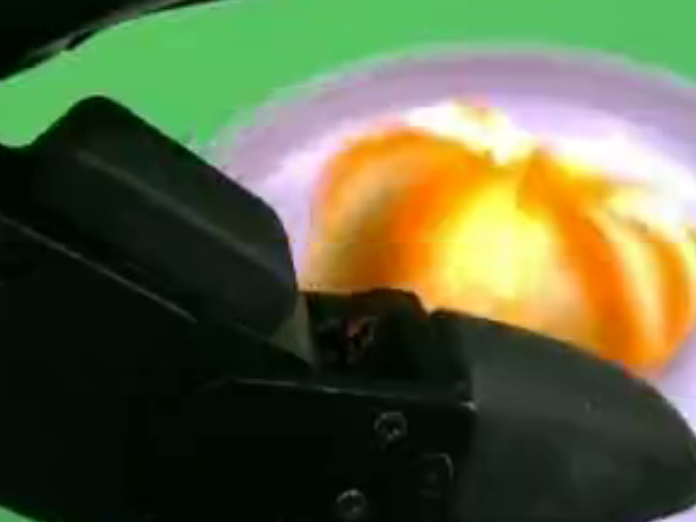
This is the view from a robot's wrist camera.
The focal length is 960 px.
The spot at 653,42 or the spot at 493,91, which one's closer? Tell me briefly.
Answer:
The spot at 493,91, by the look of it.
What's the distance from my viewpoint to the spot at 132,42? Give it in meters. Tell me briefly.
Answer:
It's about 0.377 m away.
Where along the depth axis is the spot at 646,185, counting from the camera? Give it in meters. Tell me briefly.
Answer:
Somewhere near 0.289 m.
How far from the camera would you say the spot at 255,132 is? Give it in meters. Tell me briefly.
Answer:
Estimated at 0.290 m.
Depth-wise, the spot at 585,8 or the spot at 619,134: which comes first? Tell me briefly.
Answer:
The spot at 619,134, by the look of it.
Give an estimate of the distance between the spot at 132,42 and the spot at 619,134. Give it in meters. Tell me briefly.
Answer:
It comes to 0.192 m.
